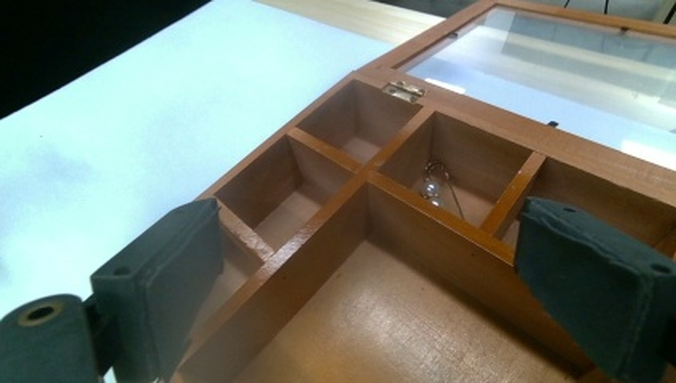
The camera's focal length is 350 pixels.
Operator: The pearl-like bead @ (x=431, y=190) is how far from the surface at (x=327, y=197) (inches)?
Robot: The distance is about 2.6 inches.
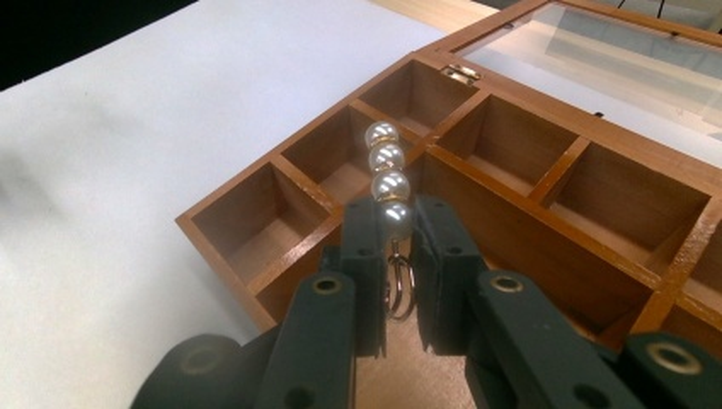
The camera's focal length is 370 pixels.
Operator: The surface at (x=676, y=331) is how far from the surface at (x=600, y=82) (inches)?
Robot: The distance is about 8.6 inches.
